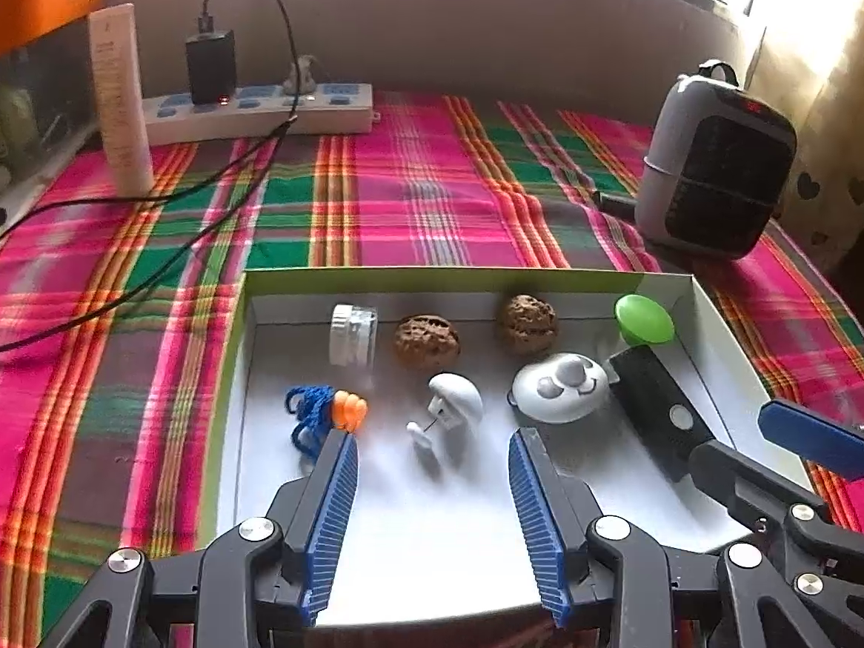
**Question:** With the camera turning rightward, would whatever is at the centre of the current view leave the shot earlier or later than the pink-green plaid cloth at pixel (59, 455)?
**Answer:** later

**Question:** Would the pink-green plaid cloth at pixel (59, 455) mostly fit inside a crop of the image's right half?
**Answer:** no

